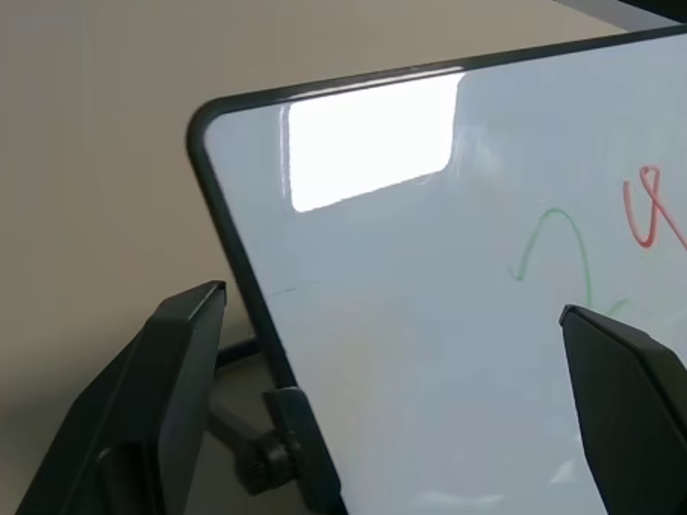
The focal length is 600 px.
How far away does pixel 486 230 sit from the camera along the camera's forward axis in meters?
0.142

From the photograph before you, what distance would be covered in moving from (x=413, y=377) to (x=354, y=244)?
30 mm

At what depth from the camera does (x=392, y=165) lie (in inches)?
5.30

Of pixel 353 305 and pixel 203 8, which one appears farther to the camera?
pixel 203 8

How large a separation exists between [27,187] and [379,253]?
176 mm

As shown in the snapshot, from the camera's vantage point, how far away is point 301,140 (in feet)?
0.414

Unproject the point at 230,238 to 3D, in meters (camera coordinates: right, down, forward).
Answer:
(-0.021, -0.003, 0.114)

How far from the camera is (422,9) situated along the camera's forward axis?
0.476 meters

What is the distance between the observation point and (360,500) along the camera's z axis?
0.367ft

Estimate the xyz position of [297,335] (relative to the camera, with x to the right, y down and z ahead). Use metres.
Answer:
(-0.009, 0.015, 0.115)

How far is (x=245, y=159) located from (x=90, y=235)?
0.128 meters

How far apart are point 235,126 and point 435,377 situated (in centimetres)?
6.6

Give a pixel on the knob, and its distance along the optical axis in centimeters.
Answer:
[258,456], 10.6 centimeters

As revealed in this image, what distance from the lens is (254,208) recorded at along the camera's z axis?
11.8 cm

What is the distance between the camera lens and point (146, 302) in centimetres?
20.4

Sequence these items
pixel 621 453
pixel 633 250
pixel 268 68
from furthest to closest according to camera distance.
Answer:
pixel 268 68 → pixel 633 250 → pixel 621 453

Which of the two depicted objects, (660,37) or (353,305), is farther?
(660,37)

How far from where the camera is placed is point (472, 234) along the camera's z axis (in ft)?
0.459
